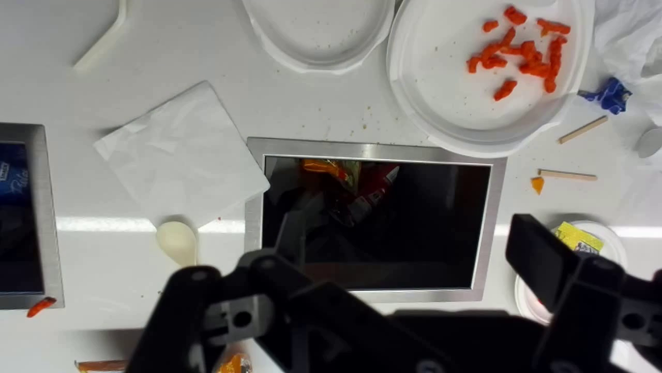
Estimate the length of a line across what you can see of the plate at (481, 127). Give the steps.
Real size ≈ 20.5 cm
Opposite edges: (389, 78), (581, 78)
Apparent size = 581 − 389 = 192 px
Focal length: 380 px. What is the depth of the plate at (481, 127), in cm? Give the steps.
Distance from the camera = focal length × real size / apparent size = 380 × 20.5 / 192 = 40.6 cm
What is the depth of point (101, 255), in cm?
38.7
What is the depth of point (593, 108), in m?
0.43
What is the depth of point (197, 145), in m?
0.37
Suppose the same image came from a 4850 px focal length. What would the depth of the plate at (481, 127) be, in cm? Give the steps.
Distance from the camera = focal length × real size / apparent size = 4850 × 20.5 / 192 = 517.8 cm
